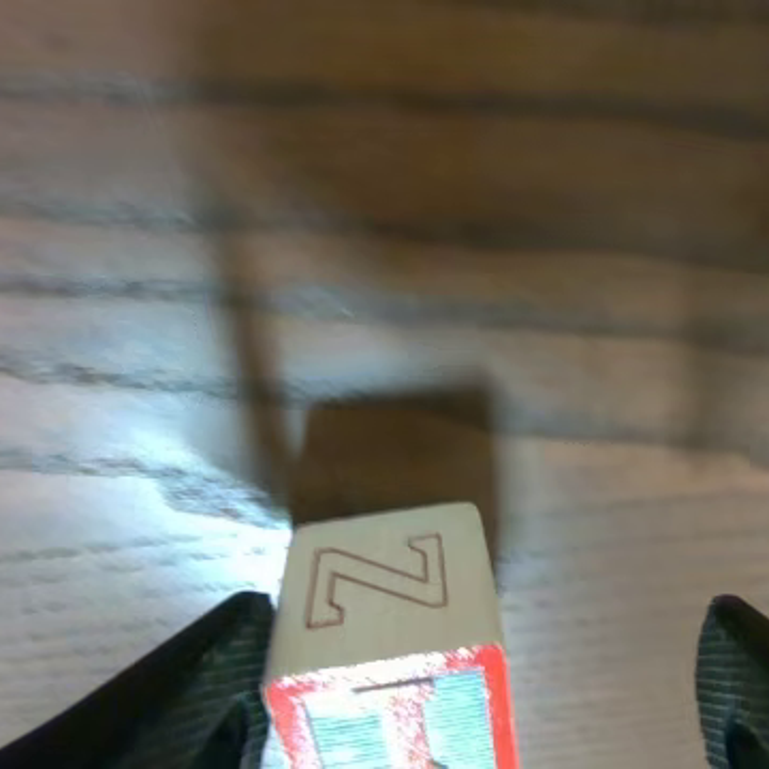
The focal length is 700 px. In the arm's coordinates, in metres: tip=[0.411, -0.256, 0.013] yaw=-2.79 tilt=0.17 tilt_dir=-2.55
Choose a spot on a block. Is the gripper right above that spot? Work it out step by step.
Block: pixel (387, 671)
Spot straight below the gripper: (475, 630)
Offset right in the image: about -0.013 m
Offset up in the image: about 0.003 m
Image right, in the arm's axes = (cos(yaw), sin(yaw)) = (cos(-2.79), sin(-2.79)) = (-0.939, -0.344)
Image up, in the arm's axes = (-sin(yaw), cos(yaw)) = (0.344, -0.939)
Move = offset right * image right + offset up * image up = -0.013 * (-0.939, -0.344) + 0.003 * (0.344, -0.939) = (0.013, 0.002) m
New position = tip + move = (0.411, -0.256) + (0.013, 0.002) = (0.424, -0.254) m
Distance to move = sqrt(0.013^2 + 0.002^2) = 0.013 m
Lined up (within 0.02 m)? 0.013 < 0.02, so yes
